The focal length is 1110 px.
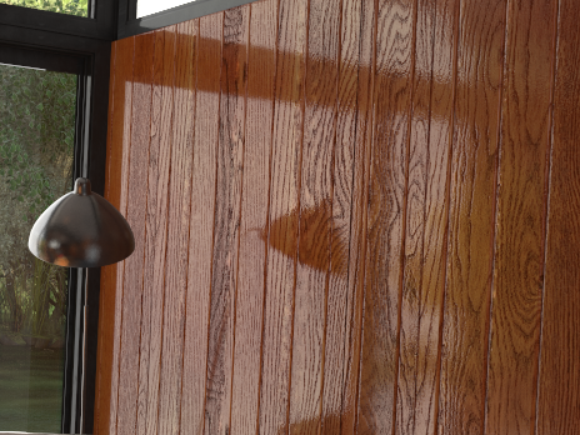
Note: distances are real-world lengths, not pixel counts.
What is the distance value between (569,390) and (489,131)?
50 cm

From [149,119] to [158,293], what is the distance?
498 mm

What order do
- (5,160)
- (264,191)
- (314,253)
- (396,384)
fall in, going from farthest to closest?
(5,160) → (264,191) → (314,253) → (396,384)

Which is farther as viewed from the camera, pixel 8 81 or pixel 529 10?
pixel 8 81

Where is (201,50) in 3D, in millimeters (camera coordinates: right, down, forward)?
(-233, -439, 2935)

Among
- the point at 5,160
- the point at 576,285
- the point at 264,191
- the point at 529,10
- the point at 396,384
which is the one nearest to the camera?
the point at 576,285

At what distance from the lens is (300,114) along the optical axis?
8.44 feet

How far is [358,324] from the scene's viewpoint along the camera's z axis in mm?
2368

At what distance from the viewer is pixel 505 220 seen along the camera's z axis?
6.75 ft

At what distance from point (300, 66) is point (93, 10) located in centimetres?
101

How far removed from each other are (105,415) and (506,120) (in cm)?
170

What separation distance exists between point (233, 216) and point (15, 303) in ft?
2.81

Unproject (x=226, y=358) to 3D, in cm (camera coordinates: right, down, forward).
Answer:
(-16, 35, 276)

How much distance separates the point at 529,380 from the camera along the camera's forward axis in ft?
6.53

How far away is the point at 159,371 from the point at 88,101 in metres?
0.87

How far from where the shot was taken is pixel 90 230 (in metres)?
2.59

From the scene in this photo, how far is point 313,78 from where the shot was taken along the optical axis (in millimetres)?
2542

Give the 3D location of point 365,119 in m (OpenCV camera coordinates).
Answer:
(0.16, -0.21, 2.39)

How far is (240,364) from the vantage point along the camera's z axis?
2.71m

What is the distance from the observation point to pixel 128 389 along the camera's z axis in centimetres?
316

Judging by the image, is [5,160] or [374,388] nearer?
[374,388]

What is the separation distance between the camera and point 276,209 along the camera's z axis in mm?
2625

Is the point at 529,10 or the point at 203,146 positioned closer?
the point at 529,10
